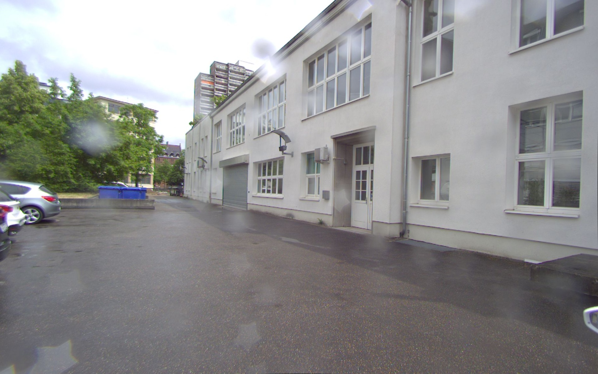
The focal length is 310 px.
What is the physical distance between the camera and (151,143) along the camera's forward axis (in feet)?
169

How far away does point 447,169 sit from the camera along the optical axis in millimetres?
8449

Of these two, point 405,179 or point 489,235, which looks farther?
point 405,179

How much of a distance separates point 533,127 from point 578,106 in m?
5.05

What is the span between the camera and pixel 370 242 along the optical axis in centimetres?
1013

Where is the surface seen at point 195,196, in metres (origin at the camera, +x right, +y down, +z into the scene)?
(-12.31, 0.81, 35.63)

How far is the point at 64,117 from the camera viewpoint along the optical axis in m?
22.3

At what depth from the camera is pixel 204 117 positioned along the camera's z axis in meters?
32.7

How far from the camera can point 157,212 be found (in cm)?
1599

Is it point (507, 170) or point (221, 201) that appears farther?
point (221, 201)

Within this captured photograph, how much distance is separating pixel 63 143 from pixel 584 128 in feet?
91.9

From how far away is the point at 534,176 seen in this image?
8.45 m

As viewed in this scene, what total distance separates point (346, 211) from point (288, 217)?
3375 millimetres

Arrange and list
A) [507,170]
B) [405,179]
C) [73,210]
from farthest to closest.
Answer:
[73,210]
[405,179]
[507,170]

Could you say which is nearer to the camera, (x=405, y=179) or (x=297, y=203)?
(x=405, y=179)

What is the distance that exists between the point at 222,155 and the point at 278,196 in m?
11.8

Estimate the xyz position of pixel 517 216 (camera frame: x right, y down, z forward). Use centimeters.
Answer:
(489, 59, 694)

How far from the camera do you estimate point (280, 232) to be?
33.3 feet

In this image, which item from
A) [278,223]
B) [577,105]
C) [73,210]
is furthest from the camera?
[73,210]

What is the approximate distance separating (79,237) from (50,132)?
23.6m

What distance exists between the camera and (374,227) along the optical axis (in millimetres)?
10178

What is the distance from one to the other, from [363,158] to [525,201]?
6.24m

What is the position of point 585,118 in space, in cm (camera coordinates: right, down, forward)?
(550, -131, 594)
